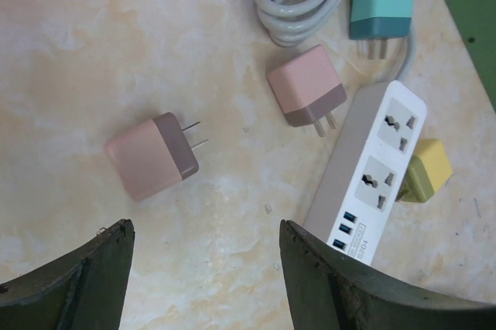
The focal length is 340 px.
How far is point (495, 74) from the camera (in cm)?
32.0
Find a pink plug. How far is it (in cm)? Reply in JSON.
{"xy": [152, 157], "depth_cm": 19.6}
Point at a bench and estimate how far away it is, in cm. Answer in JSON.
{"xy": [27, 93], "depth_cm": 19.4}
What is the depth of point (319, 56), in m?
0.232
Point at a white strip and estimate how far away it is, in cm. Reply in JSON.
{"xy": [367, 174], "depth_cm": 25.0}
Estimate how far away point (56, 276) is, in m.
0.086
